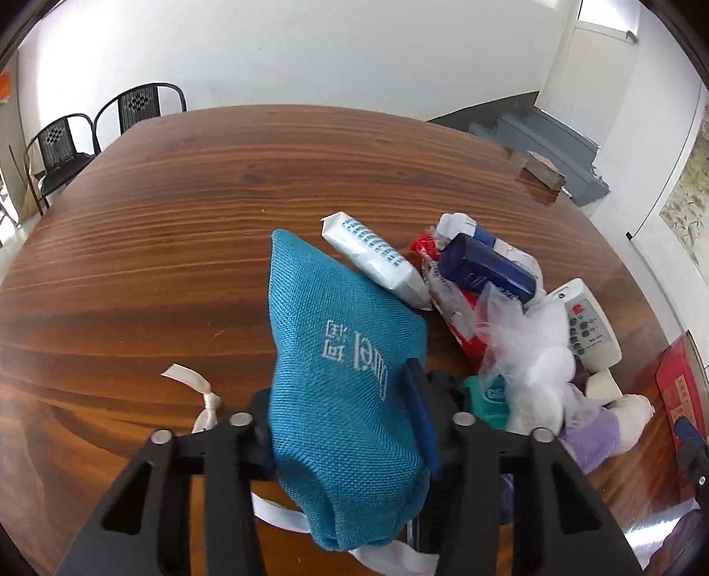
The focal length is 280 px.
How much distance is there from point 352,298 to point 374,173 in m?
0.229

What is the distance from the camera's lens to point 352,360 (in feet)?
0.329

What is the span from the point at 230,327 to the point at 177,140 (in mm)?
351

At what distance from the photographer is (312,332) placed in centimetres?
10.0

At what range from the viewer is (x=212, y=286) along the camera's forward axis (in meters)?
0.163

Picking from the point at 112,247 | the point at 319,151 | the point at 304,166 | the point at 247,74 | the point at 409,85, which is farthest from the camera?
the point at 409,85

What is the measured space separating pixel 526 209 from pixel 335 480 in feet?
1.378

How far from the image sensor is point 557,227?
0.339 m

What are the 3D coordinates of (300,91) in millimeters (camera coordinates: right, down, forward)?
(-313, -1182, 1337)

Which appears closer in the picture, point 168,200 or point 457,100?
point 168,200

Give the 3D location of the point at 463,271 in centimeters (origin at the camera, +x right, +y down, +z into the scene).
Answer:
(6.0, -0.9, 14.6)

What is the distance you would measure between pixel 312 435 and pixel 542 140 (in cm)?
185.3

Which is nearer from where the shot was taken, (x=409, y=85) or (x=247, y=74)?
(x=247, y=74)

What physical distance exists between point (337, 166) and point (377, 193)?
2.66 inches

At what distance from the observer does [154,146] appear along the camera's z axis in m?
0.297

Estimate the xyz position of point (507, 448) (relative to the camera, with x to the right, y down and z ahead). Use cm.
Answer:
(4.7, 4.8, 6.4)

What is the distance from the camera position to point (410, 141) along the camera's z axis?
41.6 cm

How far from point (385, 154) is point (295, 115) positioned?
0.668 ft

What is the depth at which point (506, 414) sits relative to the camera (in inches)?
4.62

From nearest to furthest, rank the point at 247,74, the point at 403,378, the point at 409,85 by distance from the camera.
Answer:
the point at 403,378
the point at 247,74
the point at 409,85

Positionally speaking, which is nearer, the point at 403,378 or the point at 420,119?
the point at 403,378

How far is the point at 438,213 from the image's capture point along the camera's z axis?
27.0cm

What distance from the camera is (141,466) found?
0.047 meters
